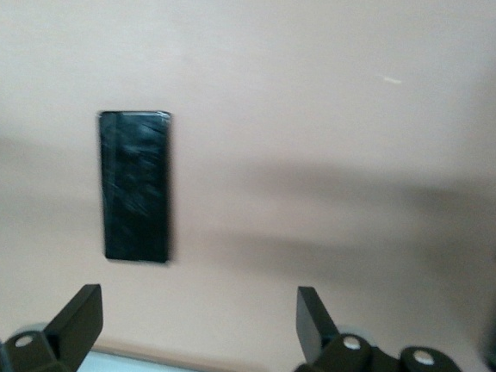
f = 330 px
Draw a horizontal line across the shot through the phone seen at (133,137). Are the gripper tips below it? Yes.
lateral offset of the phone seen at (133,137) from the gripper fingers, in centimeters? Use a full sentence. The off-center distance of the phone seen at (133,137) from the gripper centerline is 7.8cm to the left.
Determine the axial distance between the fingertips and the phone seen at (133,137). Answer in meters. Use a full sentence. Ignoring sideways offset, the phone seen at (133,137) is ahead of the fingertips along the gripper's axis by 0.177m.
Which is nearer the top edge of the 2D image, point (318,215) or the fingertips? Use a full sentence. Point (318,215) is closer to the top edge than the fingertips.
